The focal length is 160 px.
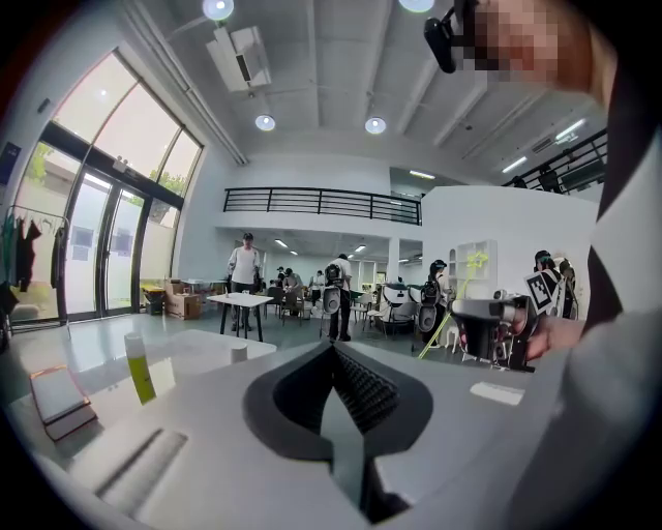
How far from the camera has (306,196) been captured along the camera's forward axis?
13.844 feet

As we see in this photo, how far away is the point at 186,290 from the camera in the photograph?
265.7 centimetres

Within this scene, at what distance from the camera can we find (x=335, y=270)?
98.29 inches

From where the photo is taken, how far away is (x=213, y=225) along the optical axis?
381.8 cm

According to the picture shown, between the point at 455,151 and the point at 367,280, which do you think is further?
the point at 367,280

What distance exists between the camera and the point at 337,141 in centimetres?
427.6

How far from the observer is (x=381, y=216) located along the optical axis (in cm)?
435.4

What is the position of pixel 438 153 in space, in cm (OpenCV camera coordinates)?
(399.1, -415.1, 439.8)

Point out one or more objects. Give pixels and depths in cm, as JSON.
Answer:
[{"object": "cup", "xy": [239, 355], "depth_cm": 55.6}]

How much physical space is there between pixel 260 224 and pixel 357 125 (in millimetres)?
4455

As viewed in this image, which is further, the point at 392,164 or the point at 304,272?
the point at 304,272

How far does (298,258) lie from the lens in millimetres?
6957

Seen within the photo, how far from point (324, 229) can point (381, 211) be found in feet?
5.894

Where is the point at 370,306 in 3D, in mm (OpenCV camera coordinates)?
(909, 956, 3423)

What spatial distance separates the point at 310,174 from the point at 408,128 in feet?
12.526

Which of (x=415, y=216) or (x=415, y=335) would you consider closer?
(x=415, y=335)

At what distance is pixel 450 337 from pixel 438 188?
3.546 metres

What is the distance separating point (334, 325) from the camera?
2.586 m
